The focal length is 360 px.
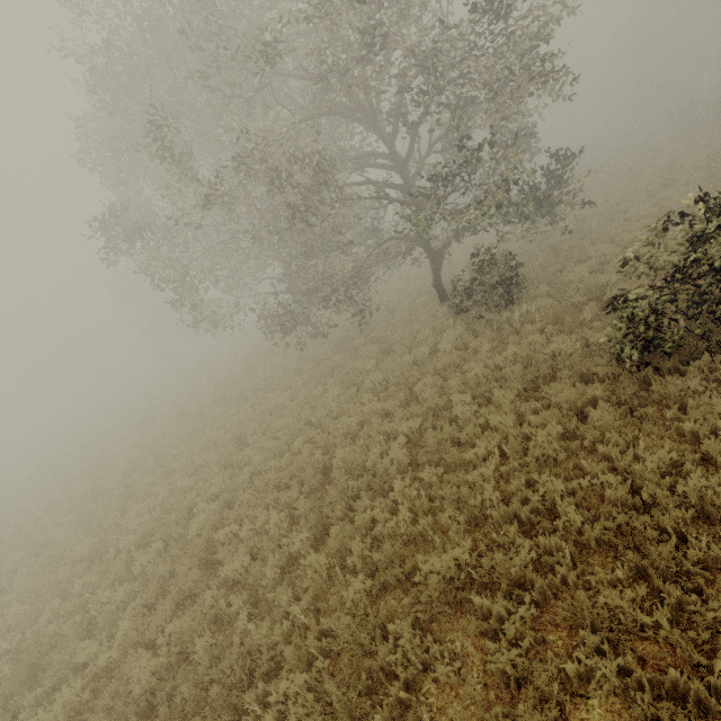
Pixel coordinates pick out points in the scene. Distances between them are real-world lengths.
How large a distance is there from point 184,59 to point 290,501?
53.7ft

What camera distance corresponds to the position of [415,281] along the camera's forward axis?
2234 cm

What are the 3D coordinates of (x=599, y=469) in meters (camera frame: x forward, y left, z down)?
(5.55, -3.69, 1.67)

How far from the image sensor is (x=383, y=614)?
5.25m

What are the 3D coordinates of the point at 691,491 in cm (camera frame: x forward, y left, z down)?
(453, -415, 165)

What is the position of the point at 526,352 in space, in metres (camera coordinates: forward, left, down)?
(9.27, -4.27, -0.22)

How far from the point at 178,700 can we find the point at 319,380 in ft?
34.3

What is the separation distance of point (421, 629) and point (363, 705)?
1.16 meters

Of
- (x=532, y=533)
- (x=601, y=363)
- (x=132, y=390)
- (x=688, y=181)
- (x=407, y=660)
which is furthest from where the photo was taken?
(x=132, y=390)

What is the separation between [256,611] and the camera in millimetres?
5992

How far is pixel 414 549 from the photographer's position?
20.1 feet

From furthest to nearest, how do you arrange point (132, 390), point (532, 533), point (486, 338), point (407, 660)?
point (132, 390) > point (486, 338) > point (532, 533) > point (407, 660)

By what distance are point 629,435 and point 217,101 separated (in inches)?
723

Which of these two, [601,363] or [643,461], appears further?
[601,363]

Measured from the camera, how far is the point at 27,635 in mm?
7750

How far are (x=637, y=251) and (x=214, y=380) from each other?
24.2 metres

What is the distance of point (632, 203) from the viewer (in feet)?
55.2

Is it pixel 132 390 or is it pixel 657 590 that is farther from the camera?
pixel 132 390

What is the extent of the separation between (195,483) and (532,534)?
10.5 metres

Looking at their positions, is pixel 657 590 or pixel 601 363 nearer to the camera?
pixel 657 590

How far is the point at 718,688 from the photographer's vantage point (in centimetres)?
323

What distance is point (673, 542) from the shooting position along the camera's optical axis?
4180mm
